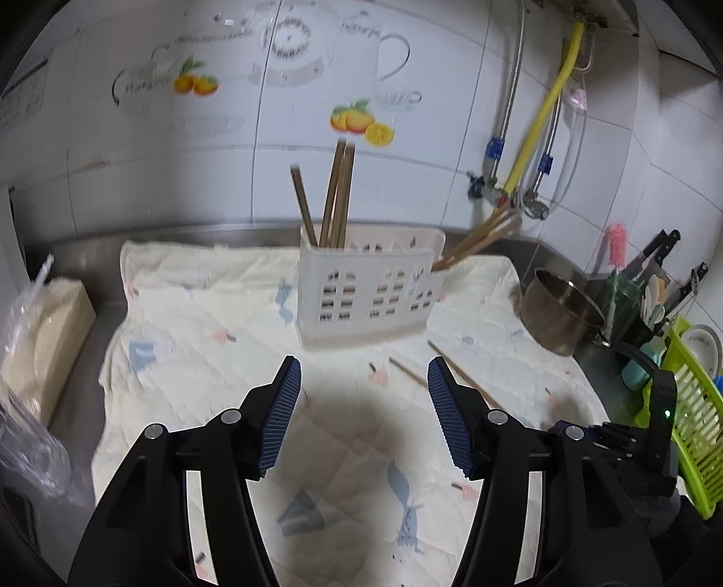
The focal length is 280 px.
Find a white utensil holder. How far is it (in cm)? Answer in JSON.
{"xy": [370, 290], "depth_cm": 31.8}
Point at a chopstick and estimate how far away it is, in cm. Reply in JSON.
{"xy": [305, 215], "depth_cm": 23.3}
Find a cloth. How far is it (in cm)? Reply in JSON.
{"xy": [365, 498], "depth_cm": 20.2}
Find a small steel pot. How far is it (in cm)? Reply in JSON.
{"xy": [561, 316], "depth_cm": 38.1}
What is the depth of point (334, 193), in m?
0.225
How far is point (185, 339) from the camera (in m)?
0.303
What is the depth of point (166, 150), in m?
0.271
